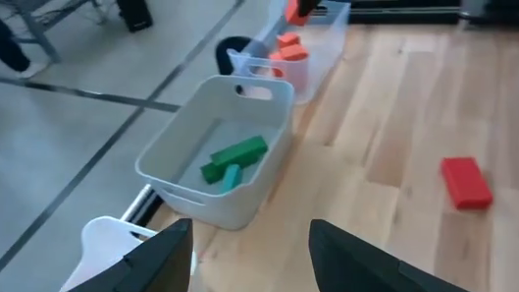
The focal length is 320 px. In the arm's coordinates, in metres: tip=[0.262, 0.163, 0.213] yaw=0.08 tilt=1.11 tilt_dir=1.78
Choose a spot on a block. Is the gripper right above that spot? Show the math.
Block: pixel (466, 185)
Spot straight below the gripper: below the image
Error right in the image ≈ 0.197 m
Error up in the image ≈ 0.162 m
Image right, in the arm's axes = (cos(yaw), sin(yaw)) = (cos(0.08), sin(0.08)) = (0.997, 0.080)
Image up, in the arm's axes = (-sin(yaw), cos(yaw)) = (-0.080, 0.997)
Move = error right * image right + error up * image up = 0.197 * (0.997, 0.080) + 0.162 * (-0.080, 0.997) = (0.183, 0.177) m
New position = tip + move = (0.262, 0.163) + (0.183, 0.177) = (0.445, 0.340) m
Length of the move = sqrt(0.183^2 + 0.177^2) = 0.255 m
Lined up (within 0.02 m)? 0.255 >= 0.02, so no
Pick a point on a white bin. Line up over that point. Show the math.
White bin: pixel (222, 117)
Spot straight below the gripper: below the image
Error right in the image ≈ -0.070 m
Error up in the image ≈ 0.351 m
Image right, in the arm's axes = (cos(yaw), sin(yaw)) = (cos(0.08), sin(0.08)) = (0.997, 0.080)
Image up, in the arm's axes = (-sin(yaw), cos(yaw)) = (-0.080, 0.997)
Move = error right * image right + error up * image up = -0.070 * (0.997, 0.080) + 0.351 * (-0.080, 0.997) = (-0.098, 0.344) m
New position = tip + move = (0.262, 0.163) + (-0.098, 0.344) = (0.164, 0.507) m
Length of the move = sqrt((-0.098)^2 + 0.344^2) = 0.358 m
Already lined up (within 0.02 m)? 0.358 >= 0.02, so no
